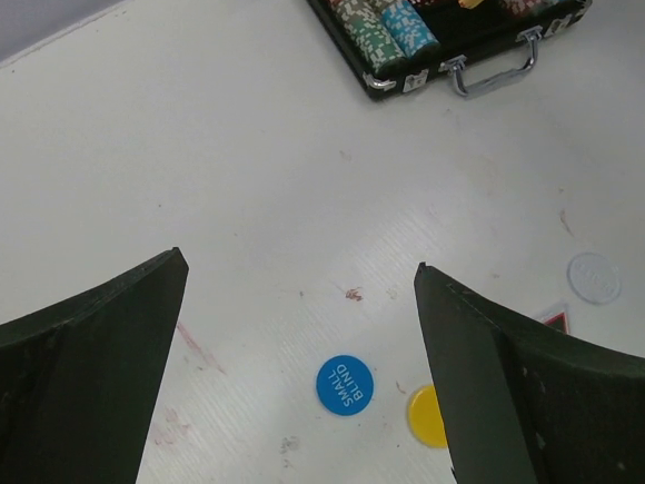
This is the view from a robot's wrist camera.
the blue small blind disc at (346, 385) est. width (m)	0.050
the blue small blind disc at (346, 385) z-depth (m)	0.379
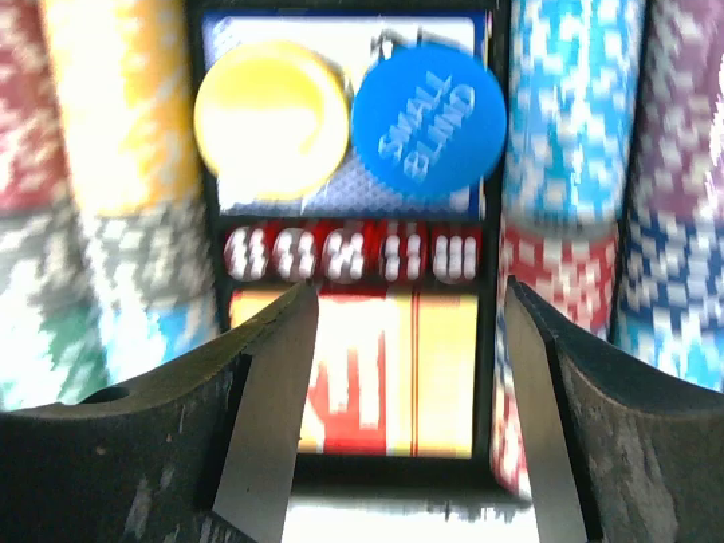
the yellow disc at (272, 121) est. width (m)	0.050
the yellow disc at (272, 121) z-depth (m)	0.168
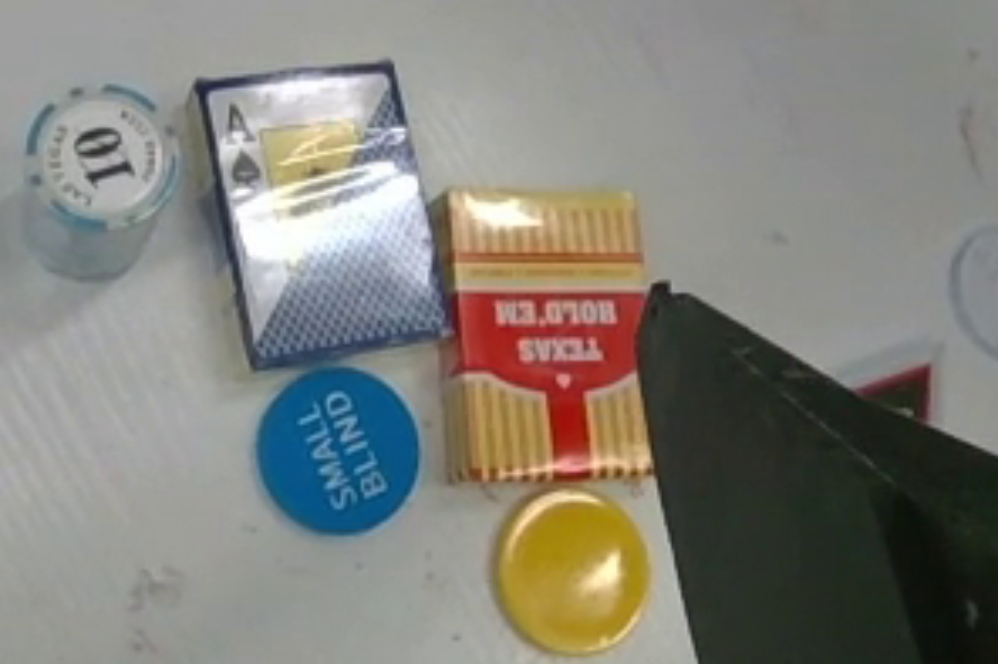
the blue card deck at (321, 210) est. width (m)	0.064
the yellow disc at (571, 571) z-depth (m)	0.406
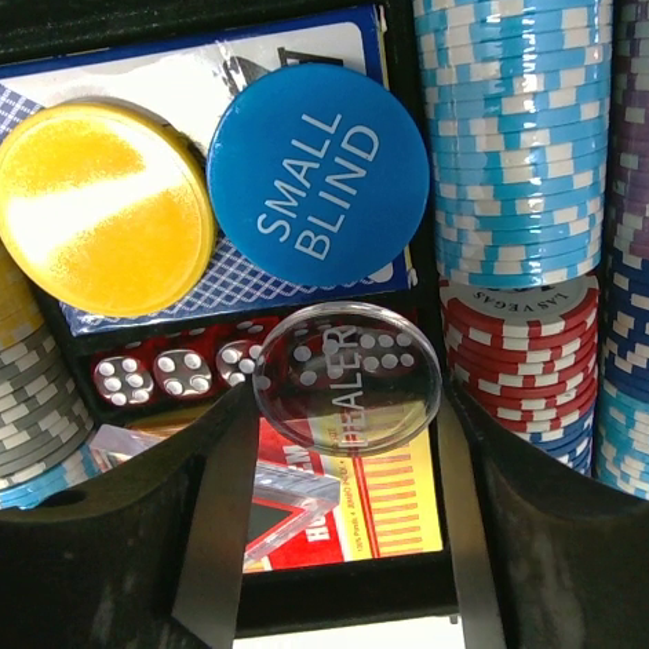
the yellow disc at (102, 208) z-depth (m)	0.122
